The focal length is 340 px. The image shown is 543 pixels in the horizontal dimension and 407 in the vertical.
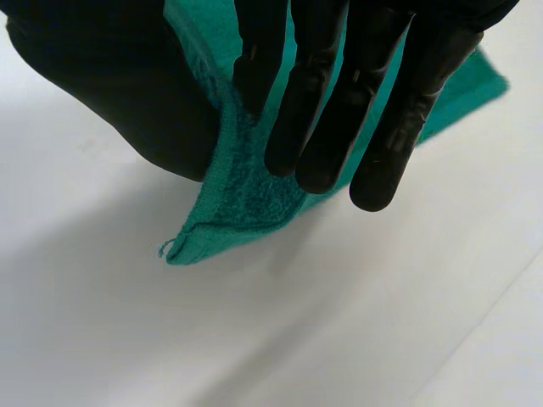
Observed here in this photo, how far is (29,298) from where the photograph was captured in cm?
21.6

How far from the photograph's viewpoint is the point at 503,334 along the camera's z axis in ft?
0.924

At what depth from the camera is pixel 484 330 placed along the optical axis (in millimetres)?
278

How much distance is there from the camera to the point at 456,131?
0.305m

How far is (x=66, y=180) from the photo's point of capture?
236 millimetres

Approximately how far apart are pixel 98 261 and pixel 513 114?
0.405m

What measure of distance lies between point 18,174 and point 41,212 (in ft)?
0.105

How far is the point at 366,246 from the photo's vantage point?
0.874ft

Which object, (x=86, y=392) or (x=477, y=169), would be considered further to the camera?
(x=477, y=169)

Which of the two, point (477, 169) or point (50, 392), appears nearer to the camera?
point (50, 392)

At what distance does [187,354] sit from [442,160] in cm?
26.1

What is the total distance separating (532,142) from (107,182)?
40.0cm

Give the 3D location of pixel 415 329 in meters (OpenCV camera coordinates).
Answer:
(0.117, 0.102, 0.264)

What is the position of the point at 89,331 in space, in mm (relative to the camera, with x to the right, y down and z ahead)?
(-118, 87, 219)

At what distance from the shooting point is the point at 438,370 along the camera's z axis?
0.262m

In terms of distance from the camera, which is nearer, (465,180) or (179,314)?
(179,314)

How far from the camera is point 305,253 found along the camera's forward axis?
0.837ft

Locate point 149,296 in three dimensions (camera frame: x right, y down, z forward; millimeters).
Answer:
(-82, 66, 229)

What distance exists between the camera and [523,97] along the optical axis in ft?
1.156

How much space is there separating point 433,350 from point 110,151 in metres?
0.294

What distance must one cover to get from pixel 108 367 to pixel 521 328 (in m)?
0.331
